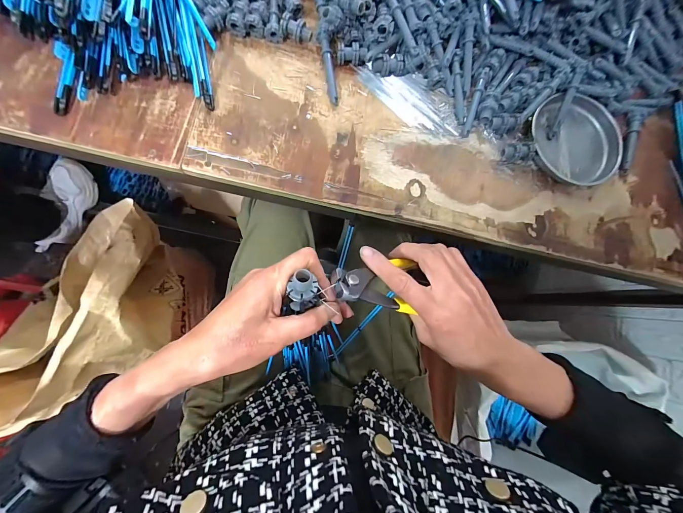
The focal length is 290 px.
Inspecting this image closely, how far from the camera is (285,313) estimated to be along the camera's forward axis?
0.236m

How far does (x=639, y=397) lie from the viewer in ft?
2.036

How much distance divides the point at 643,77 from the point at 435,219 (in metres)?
0.387

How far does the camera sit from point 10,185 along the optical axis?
850 millimetres

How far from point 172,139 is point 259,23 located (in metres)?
0.178

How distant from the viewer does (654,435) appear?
0.271 metres

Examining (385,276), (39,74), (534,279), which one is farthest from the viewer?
(534,279)

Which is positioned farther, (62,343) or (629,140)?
(629,140)

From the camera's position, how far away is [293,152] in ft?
1.154

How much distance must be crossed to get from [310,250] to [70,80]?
34.4 cm

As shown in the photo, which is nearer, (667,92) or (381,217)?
(381,217)

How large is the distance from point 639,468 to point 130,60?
666mm

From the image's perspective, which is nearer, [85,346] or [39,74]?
[39,74]

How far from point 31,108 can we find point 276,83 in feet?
0.879

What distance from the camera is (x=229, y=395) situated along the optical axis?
41.0 cm

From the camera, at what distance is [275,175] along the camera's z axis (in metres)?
0.344

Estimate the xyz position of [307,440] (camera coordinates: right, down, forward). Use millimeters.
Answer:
(-26, 141, 221)

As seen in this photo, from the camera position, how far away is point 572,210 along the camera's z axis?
392mm

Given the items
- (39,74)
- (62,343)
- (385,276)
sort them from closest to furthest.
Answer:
(385,276) → (39,74) → (62,343)

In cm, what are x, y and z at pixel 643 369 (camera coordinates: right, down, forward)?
(57.8, 21.7, 55.3)

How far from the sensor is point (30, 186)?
33.90 inches

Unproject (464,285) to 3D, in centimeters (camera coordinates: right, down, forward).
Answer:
(10.8, 2.6, 25.3)

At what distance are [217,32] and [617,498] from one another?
0.645 meters
